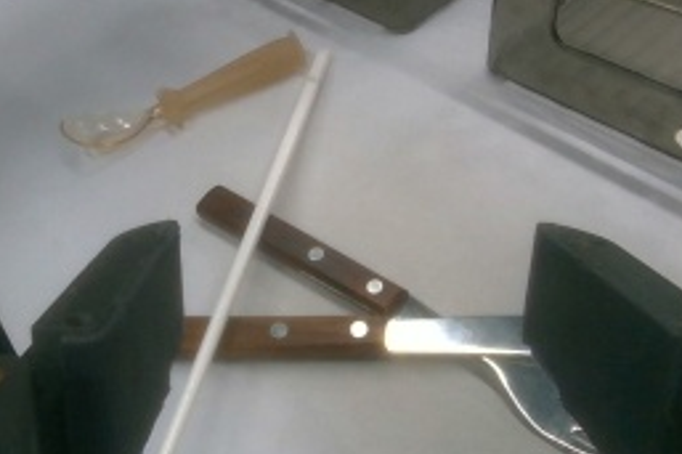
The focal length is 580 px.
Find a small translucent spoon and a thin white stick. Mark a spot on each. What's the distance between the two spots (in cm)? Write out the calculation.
Small translucent spoon: pixel (272, 62), depth ≈ 29.8 cm
Thin white stick: pixel (309, 96), depth ≈ 28.8 cm
Gap across the image ≈ 2.7 cm
Depth gap = 29.8 − 28.8 = 1.0 cm
Total distance = √(gap across the image² + depth gap²) = √(2.7² + 1.0²) = 2.9 cm
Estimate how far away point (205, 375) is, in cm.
20.5
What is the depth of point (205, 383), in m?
0.203
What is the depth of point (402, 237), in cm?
23.0
